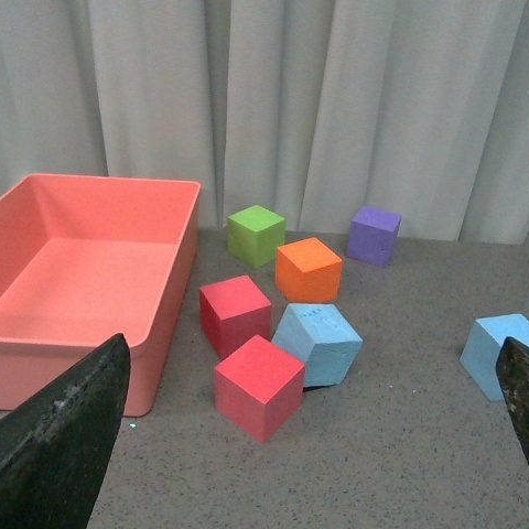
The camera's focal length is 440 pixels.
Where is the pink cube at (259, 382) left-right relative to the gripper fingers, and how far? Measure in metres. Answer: left 0.017
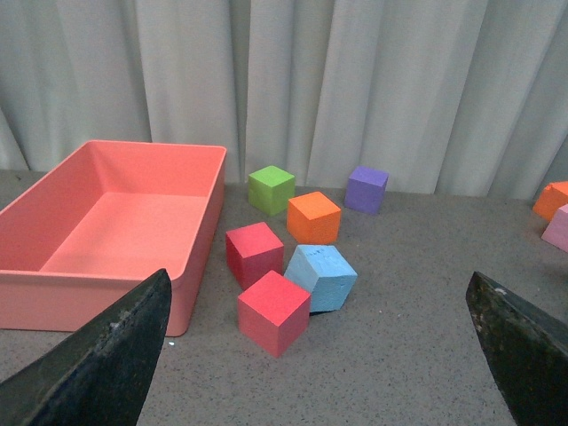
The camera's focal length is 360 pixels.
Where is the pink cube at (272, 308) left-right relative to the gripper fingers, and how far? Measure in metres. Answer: left 0.020
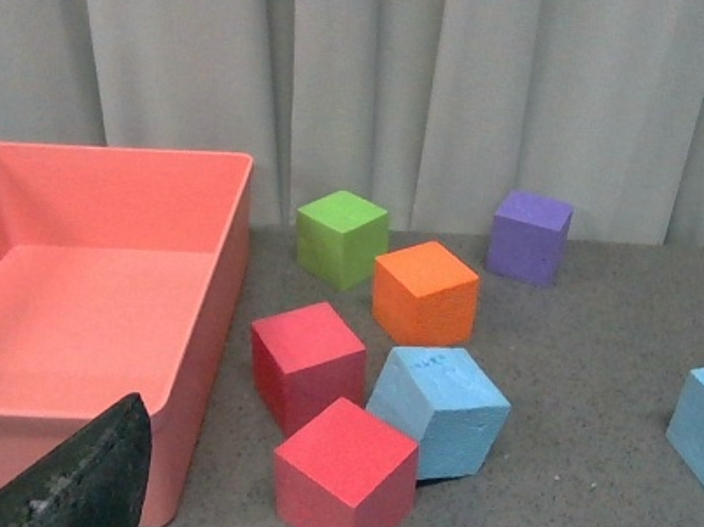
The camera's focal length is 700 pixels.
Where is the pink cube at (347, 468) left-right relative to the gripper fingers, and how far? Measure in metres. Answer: left 0.022
